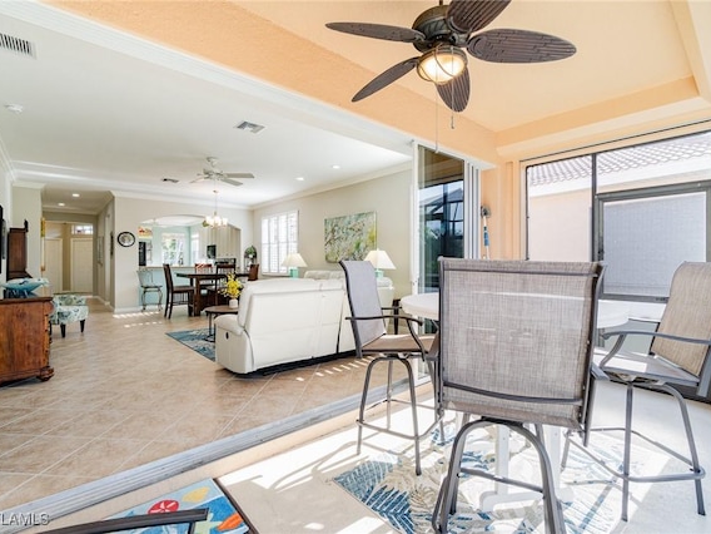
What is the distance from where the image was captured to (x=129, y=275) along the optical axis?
26.3 feet

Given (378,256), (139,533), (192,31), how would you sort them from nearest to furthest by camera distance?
(139,533)
(192,31)
(378,256)

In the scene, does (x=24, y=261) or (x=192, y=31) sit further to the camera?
(x=24, y=261)

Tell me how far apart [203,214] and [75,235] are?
254 inches

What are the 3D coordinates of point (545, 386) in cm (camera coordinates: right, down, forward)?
(61, 38, 112)

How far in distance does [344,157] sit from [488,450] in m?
4.54

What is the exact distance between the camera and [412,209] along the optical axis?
137 inches

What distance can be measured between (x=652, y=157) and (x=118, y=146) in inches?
256

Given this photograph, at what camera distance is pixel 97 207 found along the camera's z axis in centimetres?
989

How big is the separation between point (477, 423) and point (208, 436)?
1774mm

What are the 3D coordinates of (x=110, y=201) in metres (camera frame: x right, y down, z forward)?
(-5.58, -1.50, 8.26)

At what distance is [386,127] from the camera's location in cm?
308

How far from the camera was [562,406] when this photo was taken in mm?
1126

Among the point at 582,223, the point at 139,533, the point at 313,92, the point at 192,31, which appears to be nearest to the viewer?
the point at 139,533

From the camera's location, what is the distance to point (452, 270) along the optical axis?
1210 mm

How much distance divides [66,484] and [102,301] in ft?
31.8

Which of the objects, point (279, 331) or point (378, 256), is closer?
point (279, 331)

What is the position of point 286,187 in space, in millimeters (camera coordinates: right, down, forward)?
(-1491, -1722, 7744)

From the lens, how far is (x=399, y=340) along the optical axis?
2.28 meters

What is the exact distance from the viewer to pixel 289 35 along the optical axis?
2468mm

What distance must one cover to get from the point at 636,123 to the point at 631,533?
11.1ft

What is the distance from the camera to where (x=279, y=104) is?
8.18 ft

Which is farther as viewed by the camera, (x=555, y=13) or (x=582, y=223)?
(x=582, y=223)
